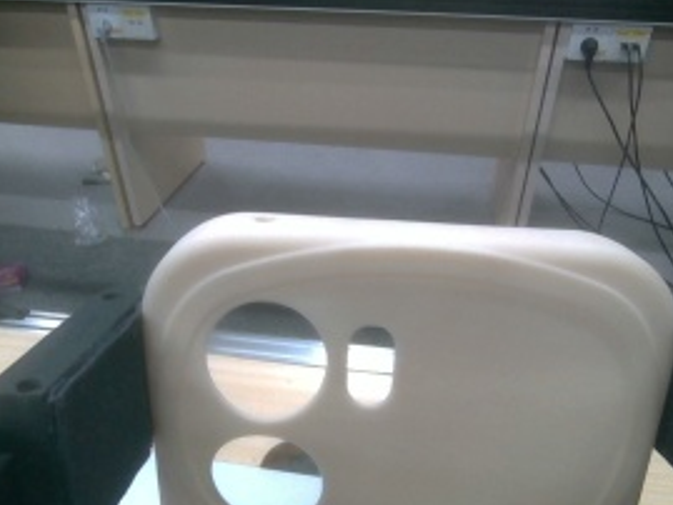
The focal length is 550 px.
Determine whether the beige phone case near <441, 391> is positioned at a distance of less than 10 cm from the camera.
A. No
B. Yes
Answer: B.
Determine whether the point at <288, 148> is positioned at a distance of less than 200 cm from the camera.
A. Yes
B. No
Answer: B.
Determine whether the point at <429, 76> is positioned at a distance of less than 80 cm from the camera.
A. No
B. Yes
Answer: A.
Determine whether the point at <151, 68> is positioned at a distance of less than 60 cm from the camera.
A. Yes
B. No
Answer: B.
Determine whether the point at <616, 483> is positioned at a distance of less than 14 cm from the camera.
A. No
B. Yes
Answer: B.
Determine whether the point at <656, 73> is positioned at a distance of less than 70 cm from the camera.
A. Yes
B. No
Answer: B.
